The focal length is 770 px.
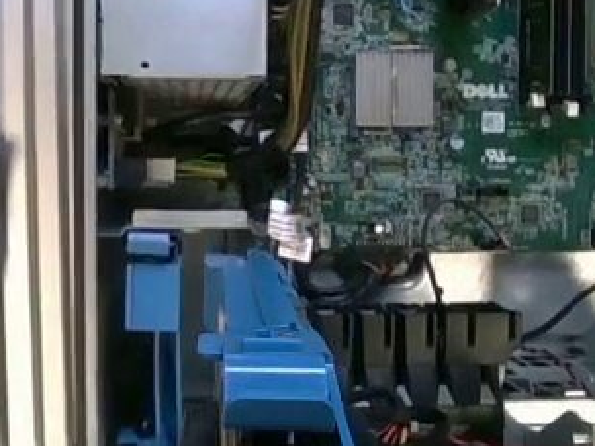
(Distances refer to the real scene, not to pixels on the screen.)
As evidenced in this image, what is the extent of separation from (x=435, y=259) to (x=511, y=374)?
0.260 feet

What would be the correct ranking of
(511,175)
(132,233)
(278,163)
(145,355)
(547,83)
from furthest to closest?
(511,175) > (547,83) > (278,163) > (145,355) > (132,233)

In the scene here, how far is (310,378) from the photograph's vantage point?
12.7 centimetres

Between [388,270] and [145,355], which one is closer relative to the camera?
[145,355]

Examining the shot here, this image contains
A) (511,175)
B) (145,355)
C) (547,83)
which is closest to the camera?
(145,355)

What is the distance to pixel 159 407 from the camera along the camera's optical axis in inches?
12.96

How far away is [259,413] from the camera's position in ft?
0.402

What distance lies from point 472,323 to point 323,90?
6.03 inches

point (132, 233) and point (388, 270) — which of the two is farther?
point (388, 270)

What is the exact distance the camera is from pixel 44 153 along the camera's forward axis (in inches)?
17.38

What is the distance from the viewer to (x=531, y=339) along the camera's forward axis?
448mm

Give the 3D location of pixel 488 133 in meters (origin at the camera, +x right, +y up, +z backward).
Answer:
(0.110, 0.052, -0.459)

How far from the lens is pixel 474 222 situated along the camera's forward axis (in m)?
0.463

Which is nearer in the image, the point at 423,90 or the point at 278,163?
the point at 278,163

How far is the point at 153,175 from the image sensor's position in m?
0.350

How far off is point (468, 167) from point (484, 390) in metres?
0.134

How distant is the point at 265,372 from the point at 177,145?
276 millimetres

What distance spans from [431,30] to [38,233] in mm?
258

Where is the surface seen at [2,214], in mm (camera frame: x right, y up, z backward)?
(-174, 5, -440)

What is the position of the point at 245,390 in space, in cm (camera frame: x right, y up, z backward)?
(-0.8, -2.7, -12.4)

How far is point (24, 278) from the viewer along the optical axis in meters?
0.444

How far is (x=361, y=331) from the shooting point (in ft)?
1.248

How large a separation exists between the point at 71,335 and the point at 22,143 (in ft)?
0.385
